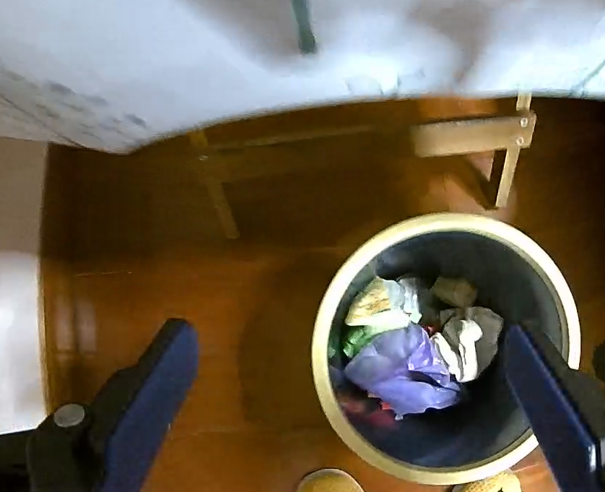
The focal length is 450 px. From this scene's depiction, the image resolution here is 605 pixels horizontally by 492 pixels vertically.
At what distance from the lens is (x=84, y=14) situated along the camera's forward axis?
0.09 metres

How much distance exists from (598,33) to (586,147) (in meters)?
0.64

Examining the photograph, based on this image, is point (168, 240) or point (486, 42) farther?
point (168, 240)

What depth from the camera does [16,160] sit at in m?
0.54

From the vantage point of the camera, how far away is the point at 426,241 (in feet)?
1.41

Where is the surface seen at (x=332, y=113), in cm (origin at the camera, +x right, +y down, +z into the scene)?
(4.4, -19.9, 65.2)

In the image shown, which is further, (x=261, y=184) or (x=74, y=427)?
(x=261, y=184)

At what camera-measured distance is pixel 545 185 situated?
24.25 inches

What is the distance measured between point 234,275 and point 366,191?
0.23 metres

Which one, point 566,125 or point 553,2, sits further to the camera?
point 566,125

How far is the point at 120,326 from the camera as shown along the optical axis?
2.070 feet

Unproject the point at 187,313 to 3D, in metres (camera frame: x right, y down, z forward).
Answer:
(-0.167, 0.098, 0.629)

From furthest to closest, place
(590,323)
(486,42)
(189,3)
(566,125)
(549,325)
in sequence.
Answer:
(566,125) → (590,323) → (549,325) → (486,42) → (189,3)

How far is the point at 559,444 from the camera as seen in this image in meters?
0.07

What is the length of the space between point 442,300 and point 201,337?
33.6 centimetres

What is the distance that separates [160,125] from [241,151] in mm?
328

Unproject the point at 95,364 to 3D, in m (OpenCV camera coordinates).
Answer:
(-0.320, 0.186, 0.620)

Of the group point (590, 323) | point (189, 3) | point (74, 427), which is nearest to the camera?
point (74, 427)

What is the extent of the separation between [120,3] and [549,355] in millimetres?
133

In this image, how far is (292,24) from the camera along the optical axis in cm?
10.8

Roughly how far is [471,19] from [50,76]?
0.417ft

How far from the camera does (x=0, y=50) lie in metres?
0.10

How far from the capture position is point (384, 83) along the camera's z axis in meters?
0.14
